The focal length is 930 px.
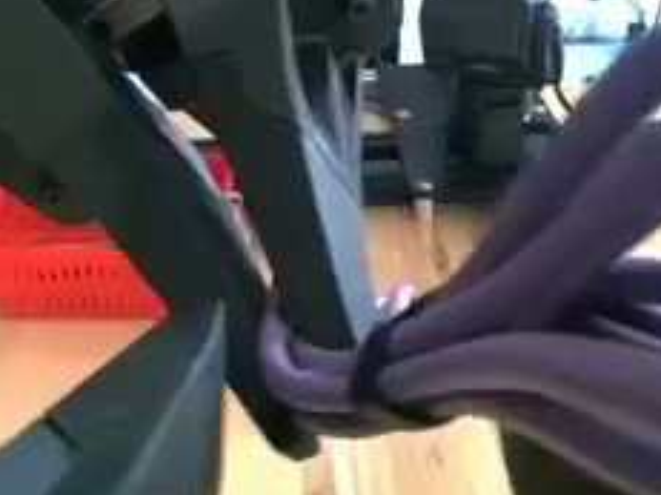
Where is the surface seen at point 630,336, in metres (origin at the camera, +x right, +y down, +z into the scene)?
(0.025, 0.007, 0.079)

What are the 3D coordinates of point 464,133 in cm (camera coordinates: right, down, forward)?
(9.4, -8.1, 65.3)

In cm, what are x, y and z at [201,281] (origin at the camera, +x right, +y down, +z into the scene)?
(-1.8, 0.5, 12.7)

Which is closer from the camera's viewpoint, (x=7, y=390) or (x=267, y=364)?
(x=267, y=364)

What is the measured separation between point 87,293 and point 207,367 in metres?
0.48

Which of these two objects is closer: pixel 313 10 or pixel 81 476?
pixel 81 476

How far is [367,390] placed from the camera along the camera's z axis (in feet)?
0.36

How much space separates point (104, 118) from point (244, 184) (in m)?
0.02

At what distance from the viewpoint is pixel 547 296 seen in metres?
0.08

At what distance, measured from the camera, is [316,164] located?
0.13 m

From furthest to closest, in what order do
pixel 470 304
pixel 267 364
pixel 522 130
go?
pixel 522 130, pixel 267 364, pixel 470 304

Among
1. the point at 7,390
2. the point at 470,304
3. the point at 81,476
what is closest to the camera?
the point at 81,476

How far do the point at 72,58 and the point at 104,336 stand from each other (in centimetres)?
43.4

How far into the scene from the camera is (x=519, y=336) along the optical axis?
0.09 m

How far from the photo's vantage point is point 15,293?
0.54 meters

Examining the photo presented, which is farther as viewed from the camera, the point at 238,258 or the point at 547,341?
the point at 238,258

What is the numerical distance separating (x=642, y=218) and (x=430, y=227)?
1.859ft

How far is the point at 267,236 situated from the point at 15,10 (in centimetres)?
5.0

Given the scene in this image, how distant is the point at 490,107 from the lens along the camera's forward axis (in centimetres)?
63.6

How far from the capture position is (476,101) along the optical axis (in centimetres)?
63.5

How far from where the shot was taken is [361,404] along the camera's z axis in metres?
0.11

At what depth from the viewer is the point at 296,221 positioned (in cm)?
12.3

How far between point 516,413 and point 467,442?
0.41 meters
